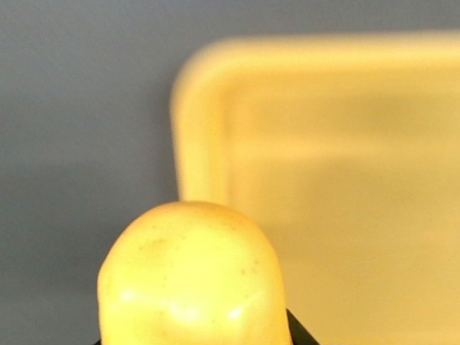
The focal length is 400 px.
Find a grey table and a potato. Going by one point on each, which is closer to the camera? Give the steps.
Grey table: pixel (33, 93), depth ≈ 22.9 cm
Potato: pixel (191, 319), depth ≈ 10.4 cm
Comparison: 10.4 < 22.9
Answer: potato
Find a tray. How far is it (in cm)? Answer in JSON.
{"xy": [390, 197], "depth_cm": 26.0}
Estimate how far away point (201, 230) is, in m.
0.116
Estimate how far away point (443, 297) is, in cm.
29.3
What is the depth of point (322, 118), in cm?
23.8
